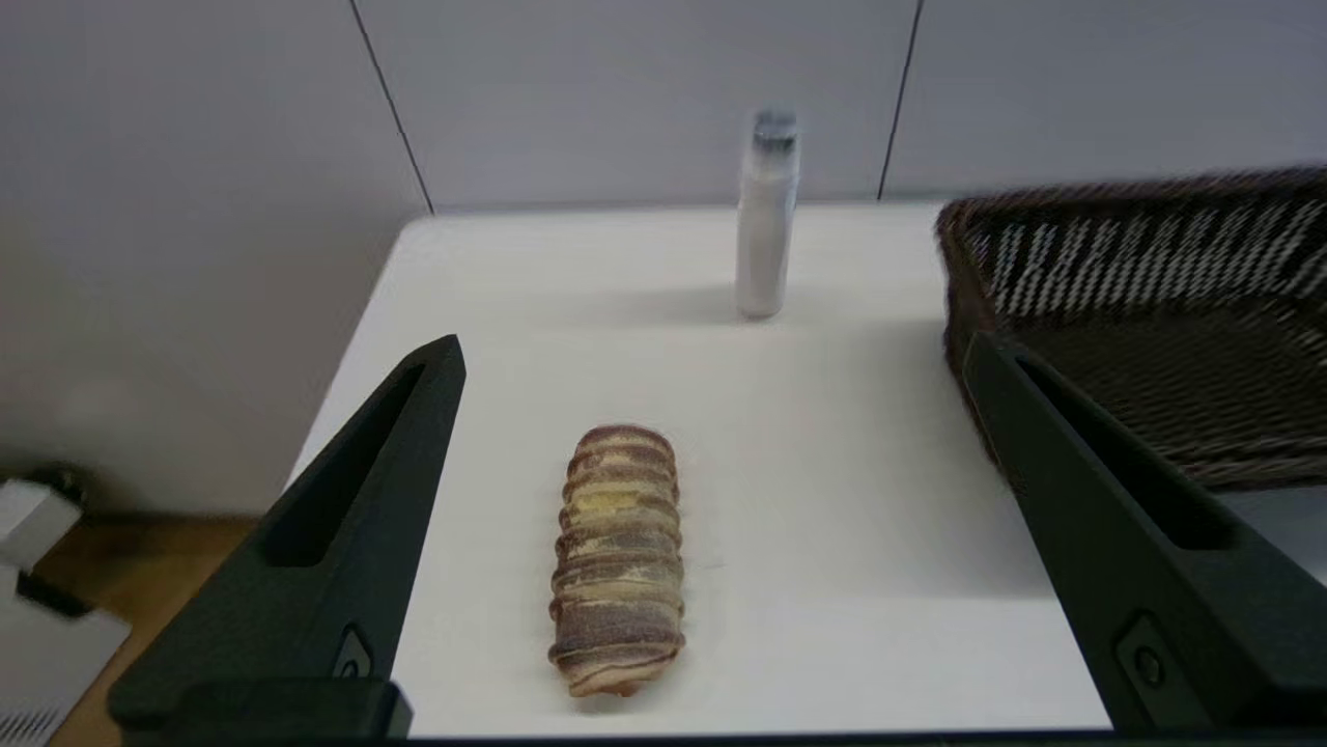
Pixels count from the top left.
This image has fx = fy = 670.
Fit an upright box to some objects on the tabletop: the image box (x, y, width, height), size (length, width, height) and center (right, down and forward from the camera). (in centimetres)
- brown striped bread roll: [548, 425, 136, 272], [14.1, 6.5, 4.4], [-2.3, 9.9, 36.2] cm

